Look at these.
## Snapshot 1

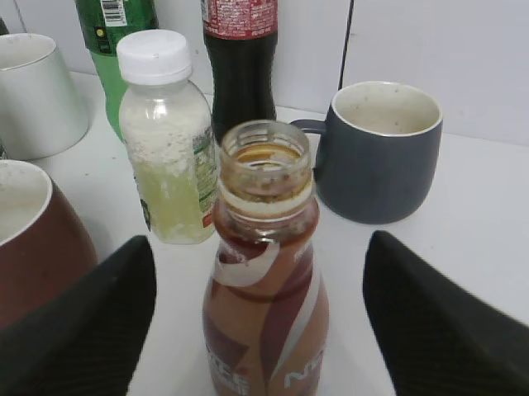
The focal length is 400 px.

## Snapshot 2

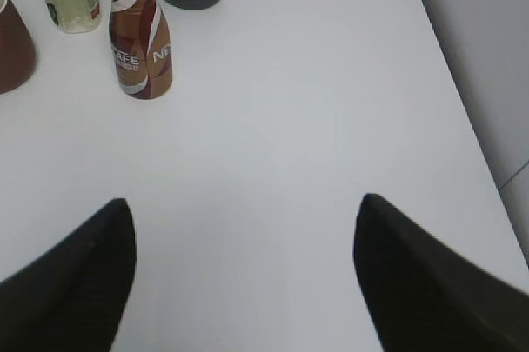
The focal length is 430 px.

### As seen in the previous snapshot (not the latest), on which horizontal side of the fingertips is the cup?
Right

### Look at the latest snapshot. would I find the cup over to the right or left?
Left

